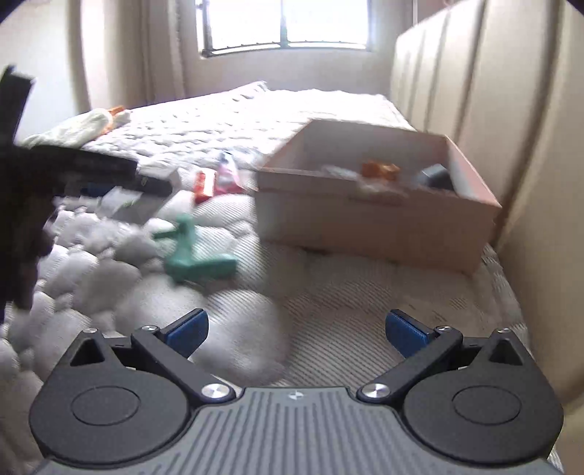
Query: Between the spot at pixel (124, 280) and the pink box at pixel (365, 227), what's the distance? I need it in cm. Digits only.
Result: 21.0
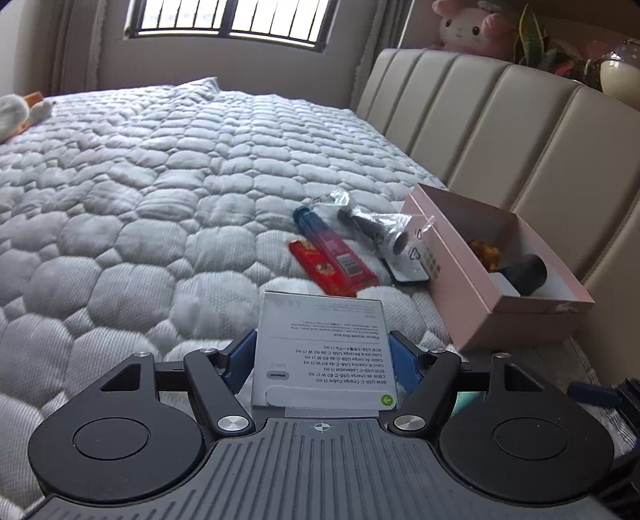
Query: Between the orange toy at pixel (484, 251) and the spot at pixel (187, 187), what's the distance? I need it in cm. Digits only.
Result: 38.8
